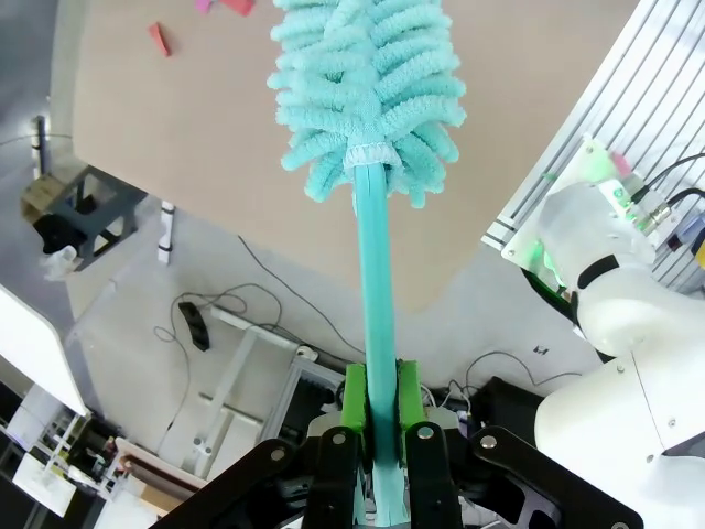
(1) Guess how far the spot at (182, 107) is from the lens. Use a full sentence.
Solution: From where the picture was taken, the spot at (182, 107) is about 17.1 inches away.
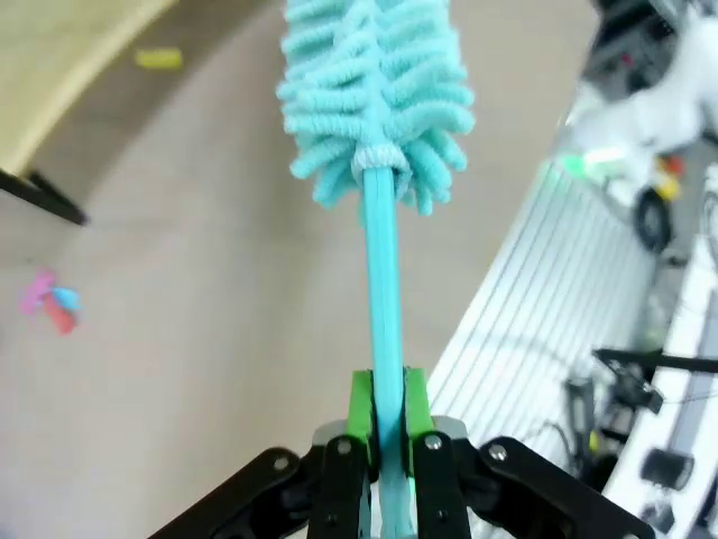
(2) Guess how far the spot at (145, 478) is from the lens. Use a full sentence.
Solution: From where the picture was taken, the spot at (145, 478) is about 13.4 inches away.
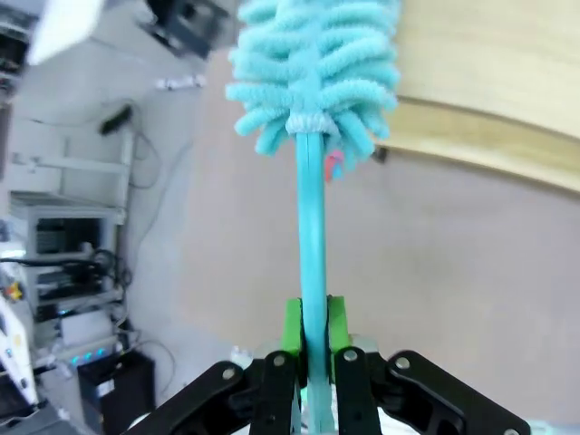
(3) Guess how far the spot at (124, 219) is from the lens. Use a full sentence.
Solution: From where the picture was taken, the spot at (124, 219) is about 76.5 inches away.
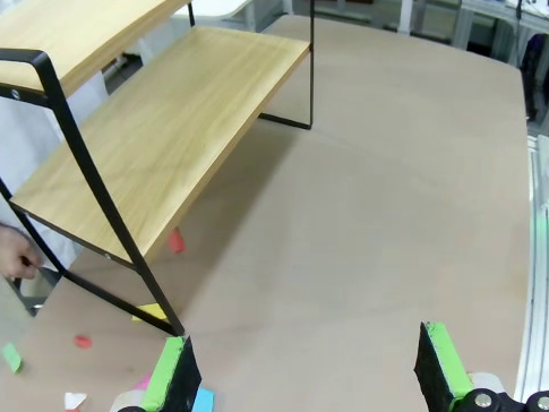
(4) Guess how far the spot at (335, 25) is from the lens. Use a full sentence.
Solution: From where the picture was taken, the spot at (335, 25) is about 37.1 inches away.
